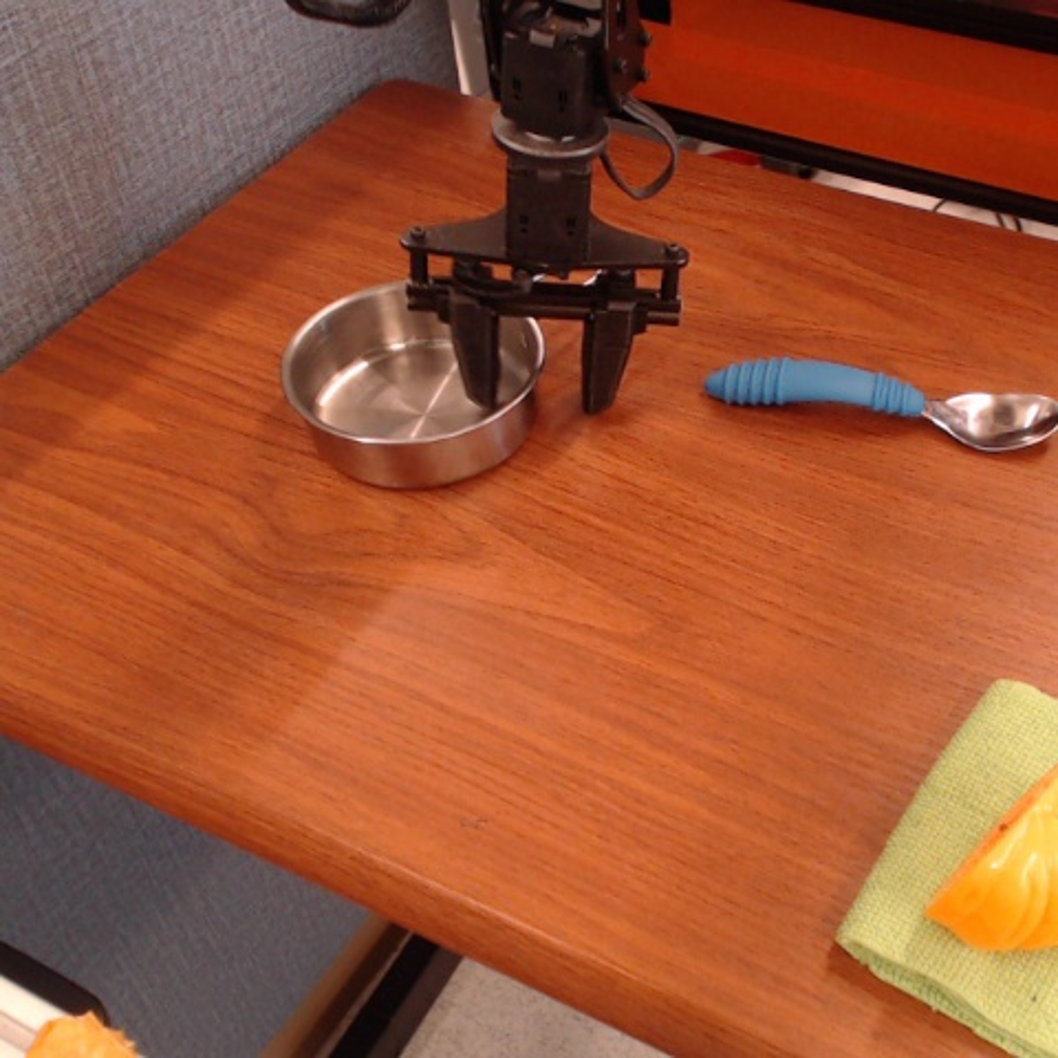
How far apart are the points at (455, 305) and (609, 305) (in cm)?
5.5
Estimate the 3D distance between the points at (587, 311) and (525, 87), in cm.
9.0
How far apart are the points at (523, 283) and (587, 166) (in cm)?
6.0
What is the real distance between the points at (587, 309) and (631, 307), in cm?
1.9
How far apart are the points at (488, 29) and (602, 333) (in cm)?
11.3
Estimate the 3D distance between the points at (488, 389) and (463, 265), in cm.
4.8
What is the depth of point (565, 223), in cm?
46.5
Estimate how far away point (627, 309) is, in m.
0.487
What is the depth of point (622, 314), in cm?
48.7
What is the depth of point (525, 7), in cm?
45.2
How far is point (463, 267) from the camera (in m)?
0.485
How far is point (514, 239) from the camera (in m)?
0.468
